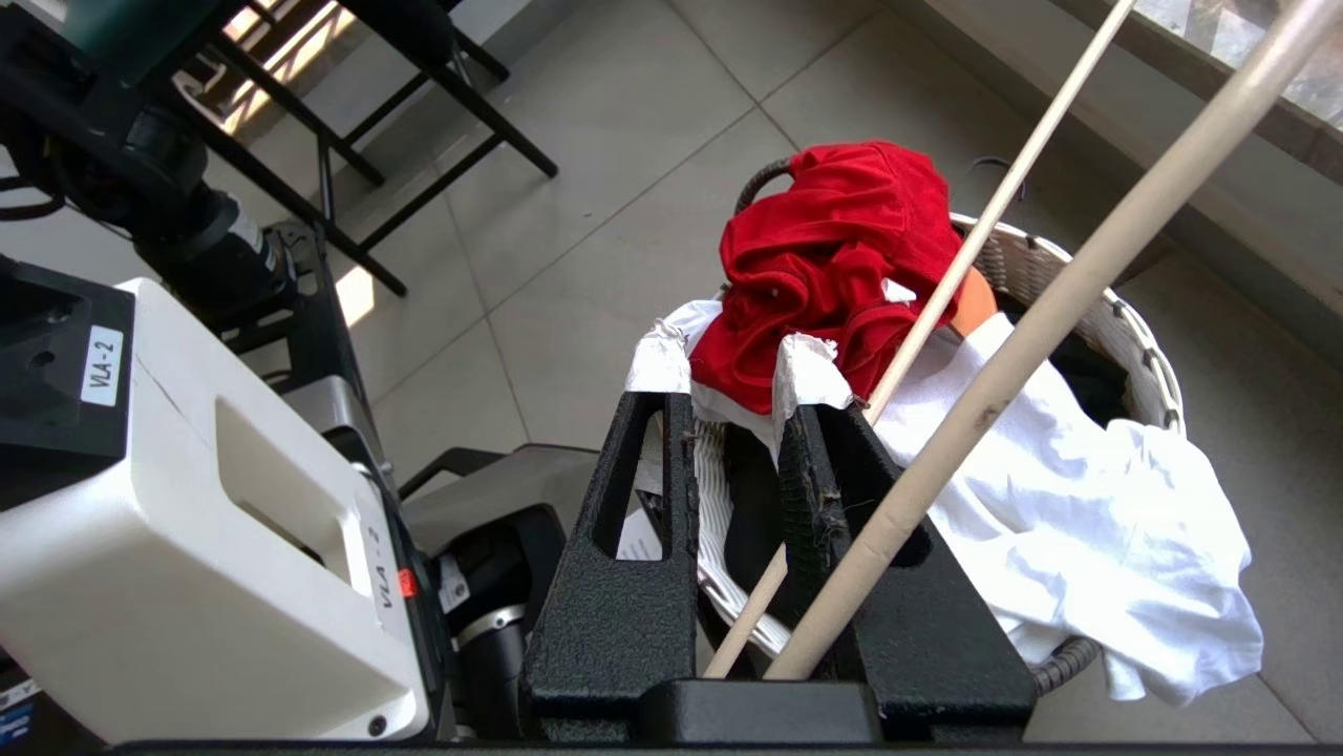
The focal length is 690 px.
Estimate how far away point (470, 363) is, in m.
1.25
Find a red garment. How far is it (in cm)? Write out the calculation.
Position in the image: (851, 229)
Opposite edges: (740, 404), (899, 146)
Size in pixels = √((899 − 740)² + (404 − 146)²) = 303 px
Physical size ≈ 22.6 cm
Depth = focal length × physical size ÷ size in pixels = 690 × 22.6 ÷ 303 = 51.5 cm
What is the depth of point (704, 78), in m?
1.22
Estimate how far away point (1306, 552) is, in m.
0.61
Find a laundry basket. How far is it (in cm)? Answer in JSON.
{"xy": [1019, 260], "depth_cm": 50.5}
